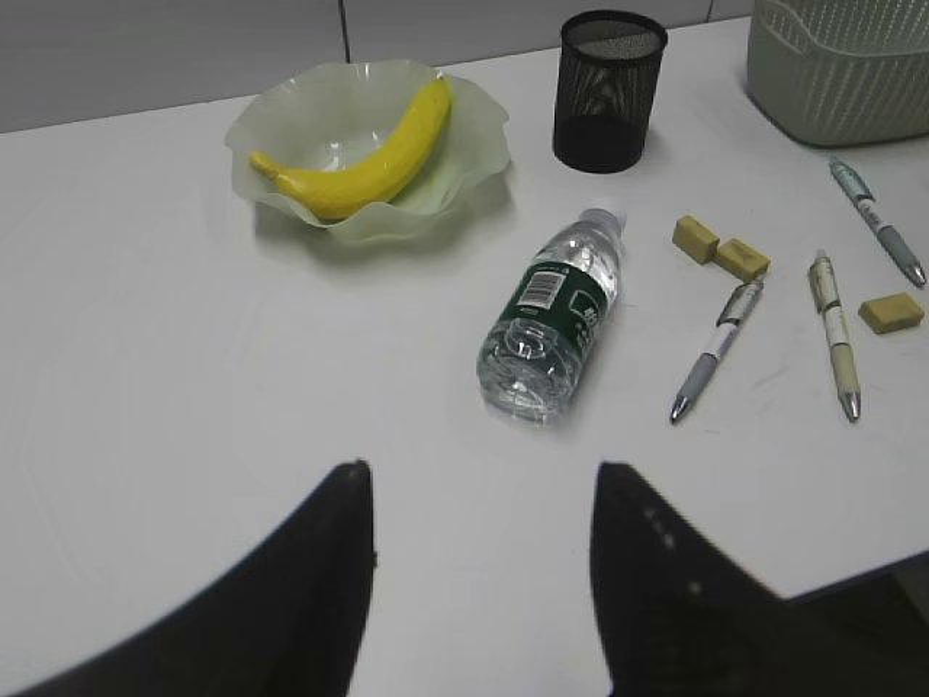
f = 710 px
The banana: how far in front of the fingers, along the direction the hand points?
42.0 centimeters.
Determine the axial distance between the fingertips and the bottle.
26.1 centimeters.
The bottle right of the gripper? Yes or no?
Yes.
